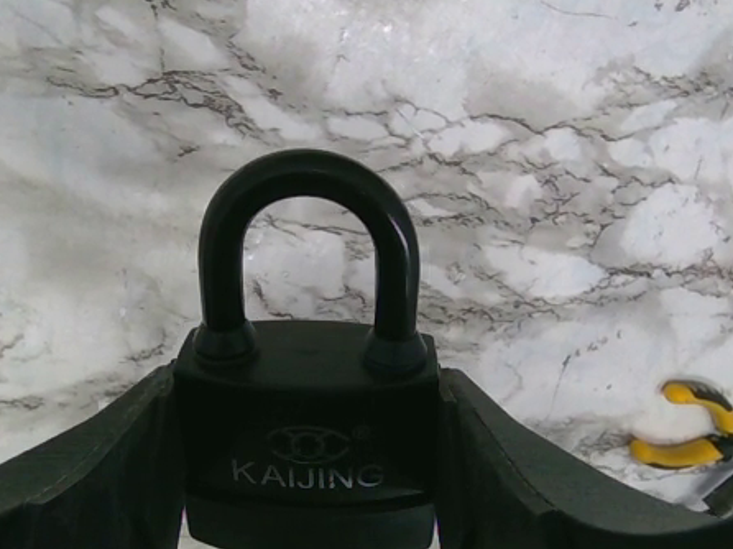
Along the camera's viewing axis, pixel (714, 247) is 14 in out.
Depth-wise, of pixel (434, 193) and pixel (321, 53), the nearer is pixel (321, 53).
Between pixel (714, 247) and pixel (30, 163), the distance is 13 in.
